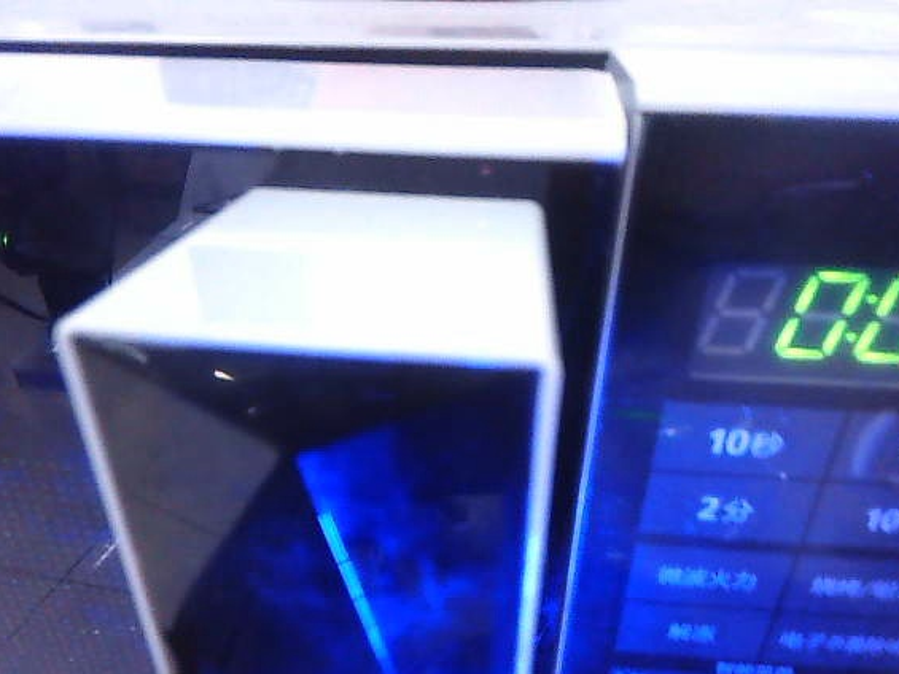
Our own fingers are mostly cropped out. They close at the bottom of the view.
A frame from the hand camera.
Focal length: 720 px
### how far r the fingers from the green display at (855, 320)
0.083 m.

